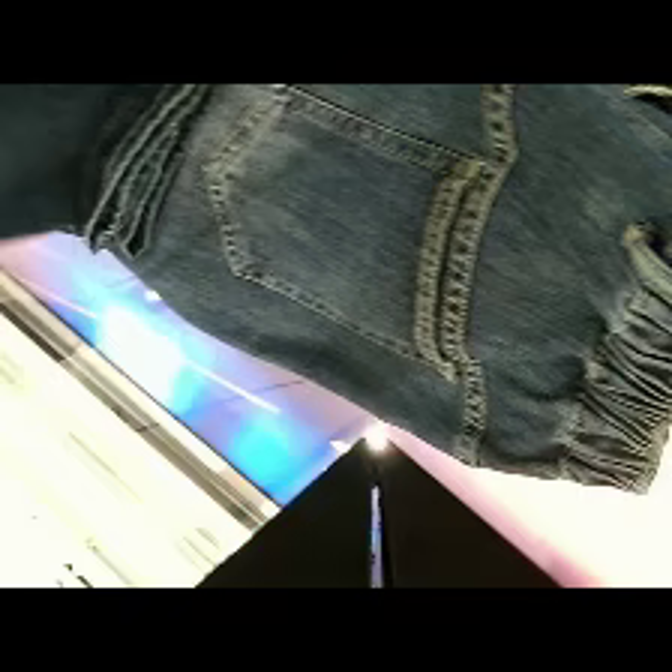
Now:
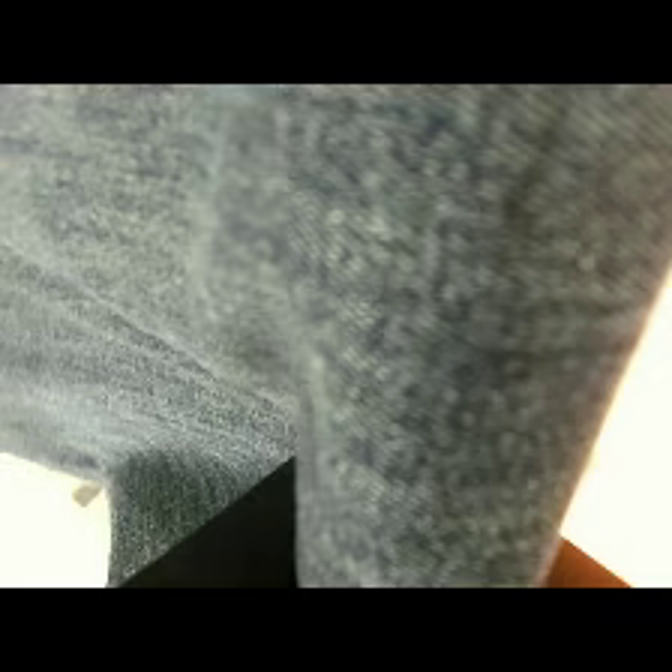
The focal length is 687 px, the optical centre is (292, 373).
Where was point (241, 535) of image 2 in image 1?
on the gripper
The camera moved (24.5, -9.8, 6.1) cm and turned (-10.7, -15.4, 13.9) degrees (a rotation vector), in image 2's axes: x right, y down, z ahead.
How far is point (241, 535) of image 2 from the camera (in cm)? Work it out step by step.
Match in image 1: it moves with the camera, so can't triangulate
Depth ≈ 11.4 cm
